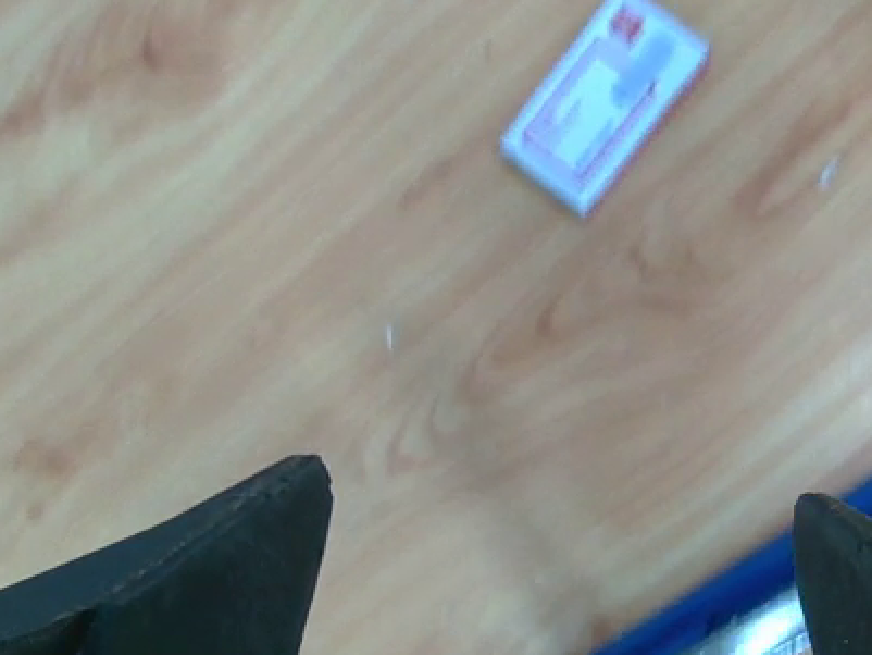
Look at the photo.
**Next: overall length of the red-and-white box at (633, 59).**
0.072 m.

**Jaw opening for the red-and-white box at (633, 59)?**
0.040 m.

